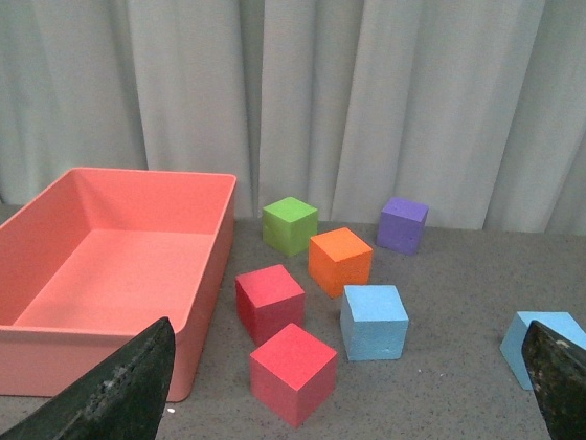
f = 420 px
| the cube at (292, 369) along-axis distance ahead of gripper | 7.7 in |
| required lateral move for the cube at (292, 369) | left |
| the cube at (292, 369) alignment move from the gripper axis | left: 0.9 in, down: 8.2 in |
